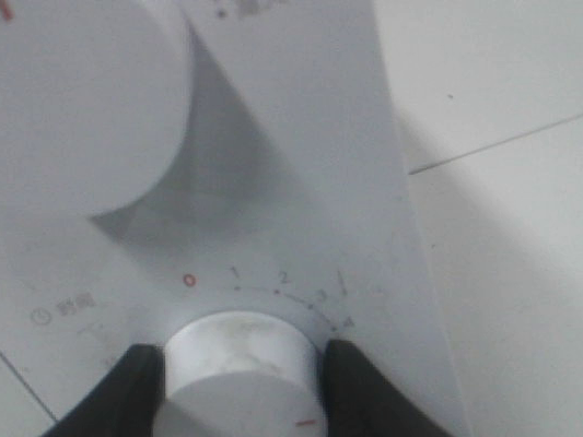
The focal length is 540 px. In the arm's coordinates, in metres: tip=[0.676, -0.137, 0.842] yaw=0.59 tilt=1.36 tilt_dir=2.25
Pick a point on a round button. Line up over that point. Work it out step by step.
Round button: pixel (57, 98)
Where the gripper would land: (234, 382)
Gap right in the picture ≈ 0.002 m
Gap up in the picture ≈ -0.007 m, after correcting for the viewing angle (in raw pixels, the point is above the landing spot)
Picture right, in the arm's axes = (cos(yaw), sin(yaw)) = (cos(0.59), sin(0.59)) = (0.831, 0.556)
Picture up, in the arm's axes = (-sin(yaw), cos(yaw)) = (-0.556, 0.831)
Move = gap right × picture right + gap up × picture up = 0.002 × (0.831, 0.556) + (-0.007) × (-0.556, 0.831) = (0.006, -0.005) m
Goal = tip + move = (0.676, -0.137) + (0.006, -0.005) = (0.682, -0.142) m
Distance to move = √(0.006² + (-0.005)²) = 0.008 m
Lined up already (within 0.02 m)? 0.008 < 0.02, so yes
